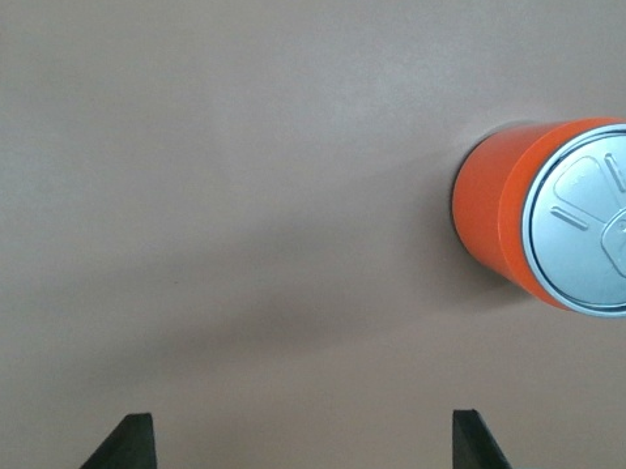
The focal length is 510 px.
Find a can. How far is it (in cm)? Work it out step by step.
Pixel: (591, 212)
Opposite edges: (583, 119), (583, 312)
Span in the image = 312 − 119 = 193 px
True span ≈ 16.8 cm
Depth = focal length × true span / span in the image = 510 × 16.8 / 193 = 44.4 cm
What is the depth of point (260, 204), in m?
0.617
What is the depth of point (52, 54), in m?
0.581
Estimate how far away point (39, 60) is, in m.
0.581
